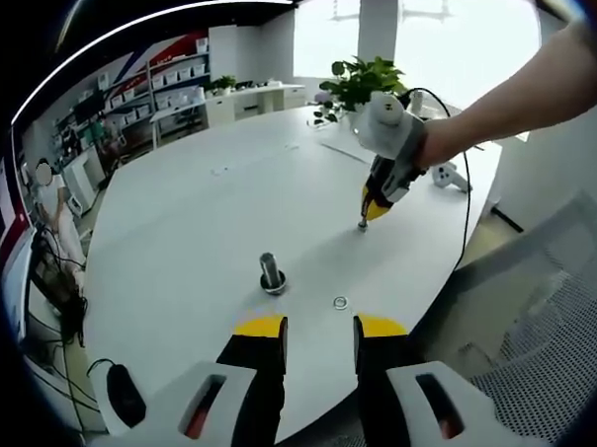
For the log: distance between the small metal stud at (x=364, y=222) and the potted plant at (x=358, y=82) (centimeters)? 75.2
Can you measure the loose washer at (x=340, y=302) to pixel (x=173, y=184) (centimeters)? 56.8
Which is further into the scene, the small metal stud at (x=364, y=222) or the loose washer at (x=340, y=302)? small metal stud
